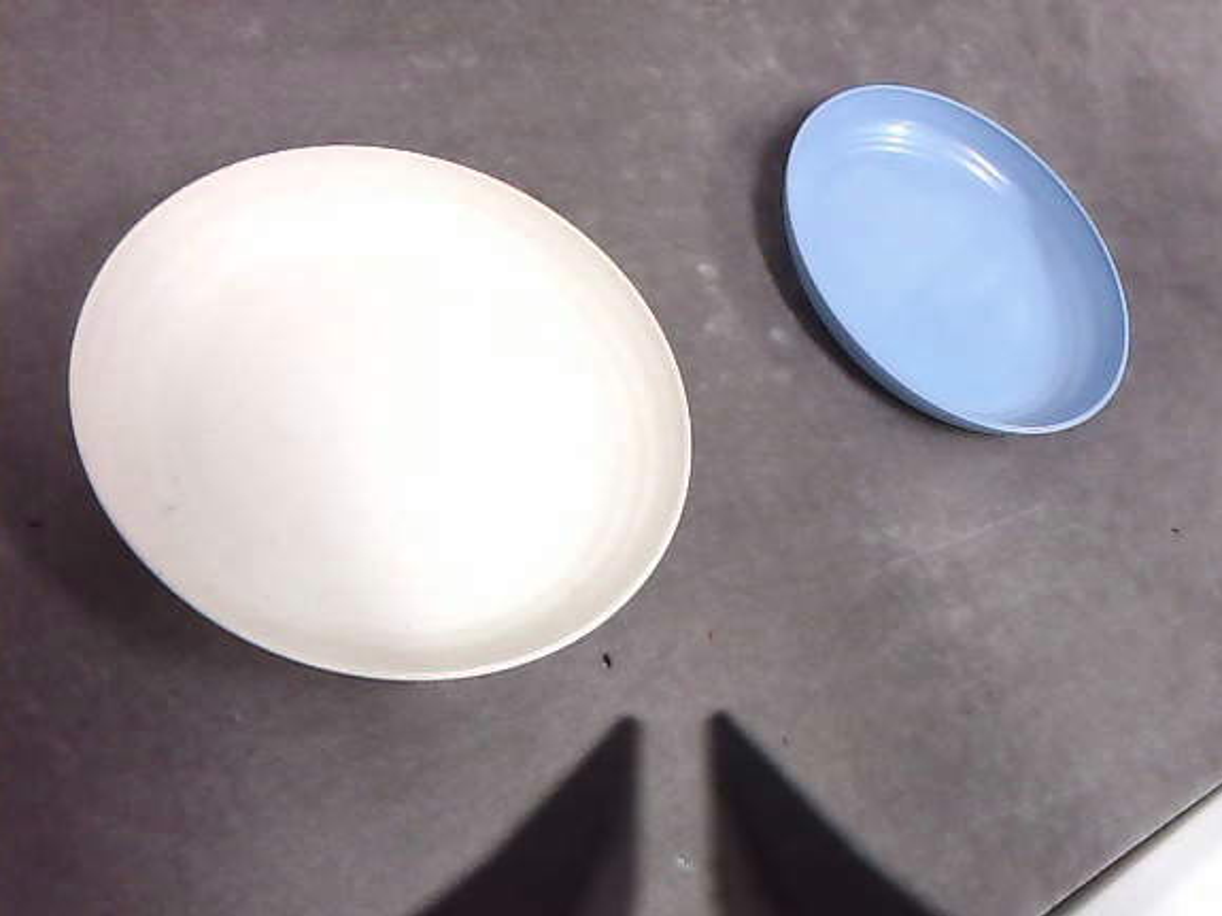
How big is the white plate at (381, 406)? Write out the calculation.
True size ≈ 19.9 cm
Opposite edges: (71, 413), (687, 413)
Size in the image = 687 - 71 = 616 px
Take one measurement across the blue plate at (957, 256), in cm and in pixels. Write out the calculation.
True size ≈ 19.9 cm
Opposite edges: (805, 119), (1097, 411)
Size in the image = sqrt((1097 - 805)^2 + (411 - 119)^2) = 413 px
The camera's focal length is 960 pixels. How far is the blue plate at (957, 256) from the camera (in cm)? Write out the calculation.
Distance = focal length * true size / size in the image = 960 * 19.9 / 413 = 46.3 cm
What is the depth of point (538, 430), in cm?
36.6
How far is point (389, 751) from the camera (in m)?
0.303
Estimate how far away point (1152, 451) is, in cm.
50.8
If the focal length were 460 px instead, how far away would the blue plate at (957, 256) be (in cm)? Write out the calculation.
Distance = focal length * true size / size in the image = 460 * 19.9 / 413 = 22.2 cm
